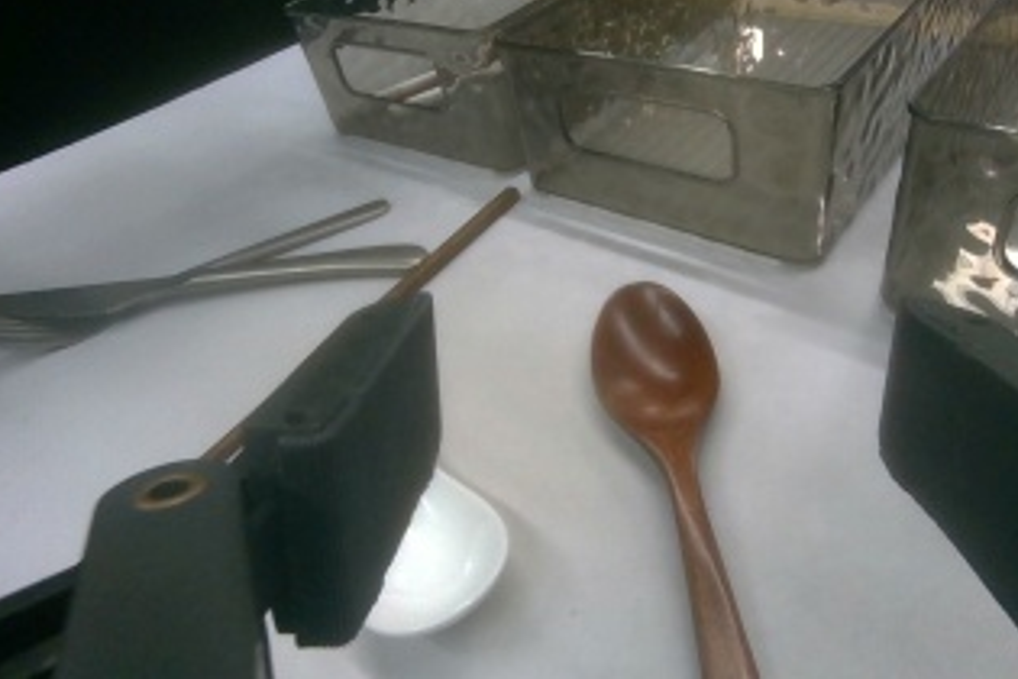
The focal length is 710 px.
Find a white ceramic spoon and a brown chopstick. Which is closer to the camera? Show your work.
White ceramic spoon: pixel (441, 560), depth ≈ 19.4 cm
Brown chopstick: pixel (447, 250), depth ≈ 31.6 cm
Comparison: 19.4 < 31.6
Closer to the camera: white ceramic spoon
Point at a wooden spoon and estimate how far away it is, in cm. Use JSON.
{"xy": [657, 373], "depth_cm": 22.3}
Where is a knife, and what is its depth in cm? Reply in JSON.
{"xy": [156, 289], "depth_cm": 31.6}
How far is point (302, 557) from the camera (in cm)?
6.8
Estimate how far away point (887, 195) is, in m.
0.309
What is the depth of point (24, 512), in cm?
23.6
